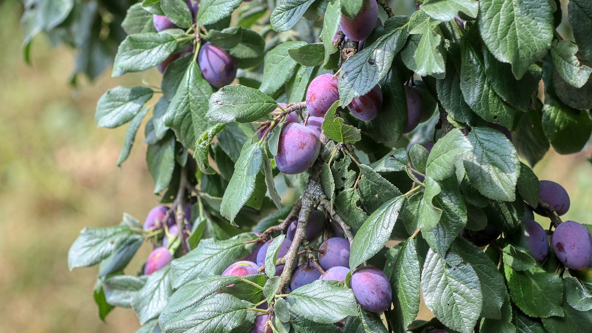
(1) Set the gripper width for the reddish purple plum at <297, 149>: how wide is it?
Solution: 32 mm
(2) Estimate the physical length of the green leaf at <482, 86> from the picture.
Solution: 71 mm
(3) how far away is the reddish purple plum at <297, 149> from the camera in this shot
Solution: 589 mm
